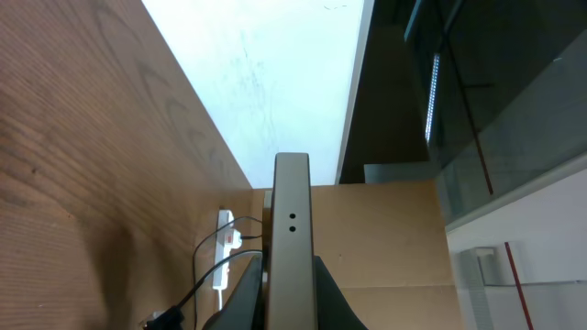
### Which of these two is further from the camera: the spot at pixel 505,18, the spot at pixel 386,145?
spot at pixel 505,18

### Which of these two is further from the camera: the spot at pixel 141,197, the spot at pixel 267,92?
spot at pixel 267,92

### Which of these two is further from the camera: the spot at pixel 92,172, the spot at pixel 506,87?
spot at pixel 506,87

